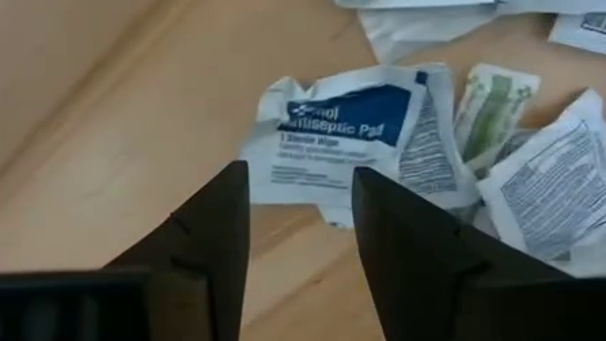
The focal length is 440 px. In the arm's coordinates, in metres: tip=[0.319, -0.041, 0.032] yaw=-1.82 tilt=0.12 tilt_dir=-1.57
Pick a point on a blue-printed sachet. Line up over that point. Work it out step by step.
Blue-printed sachet: pixel (351, 124)
Going straight down, the gripper lands at: (292, 150)
Error right in the image ≈ 0.016 m
Error up in the image ≈ 0.008 m
Image right, in the arm's axes = (cos(yaw), sin(yaw)) = (cos(-1.82), sin(-1.82)) = (-0.247, -0.969)
Image up, in the arm's axes = (-sin(yaw), cos(yaw)) = (0.969, -0.247)
Move = error right · image right + error up · image up = 0.016 · (-0.247, -0.969) + 0.008 · (0.969, -0.247) = (0.004, -0.017) m
Target = tip + move = (0.319, -0.041) + (0.004, -0.017) = (0.323, -0.058) m
Distance to move = √(0.004² + (-0.017)²) = 0.017 m
Already lined up (within 0.02 m)? 0.017 < 0.02, so yes
